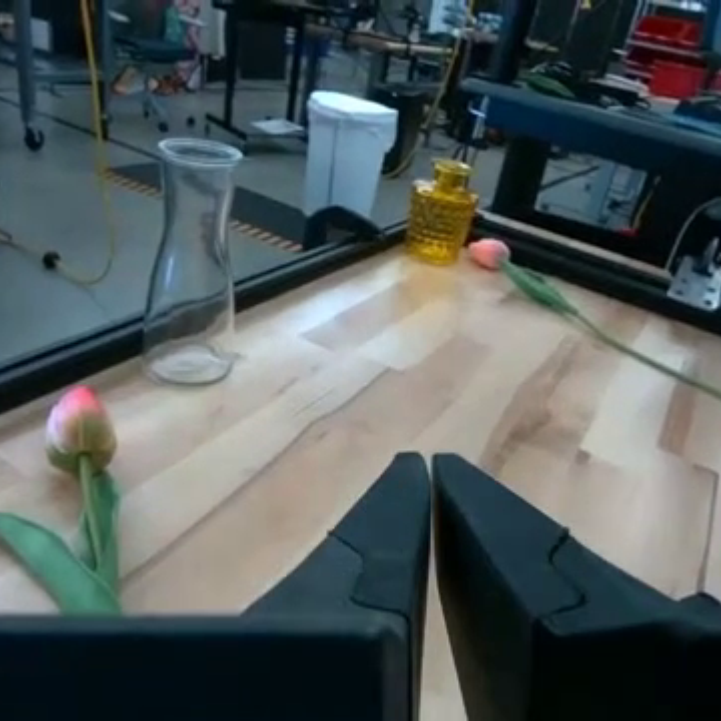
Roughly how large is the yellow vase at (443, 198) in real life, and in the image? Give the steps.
Real size ≈ 10.5 cm
Opposite edges: (431, 260), (451, 160)
Size in pixels = sqrt((451 - 431)^2 + (260 - 160)^2) = 102 px
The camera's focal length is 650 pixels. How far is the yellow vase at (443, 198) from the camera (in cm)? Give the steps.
Distance from the camera = focal length * real size / size in pixels = 650 * 10.5 / 102 = 66.9 cm
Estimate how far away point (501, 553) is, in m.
0.07
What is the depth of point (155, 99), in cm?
520.9
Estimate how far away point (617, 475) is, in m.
0.41
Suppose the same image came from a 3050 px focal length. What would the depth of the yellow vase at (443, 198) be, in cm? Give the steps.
Distance from the camera = focal length * real size / size in pixels = 3050 * 10.5 / 102 = 314.0 cm
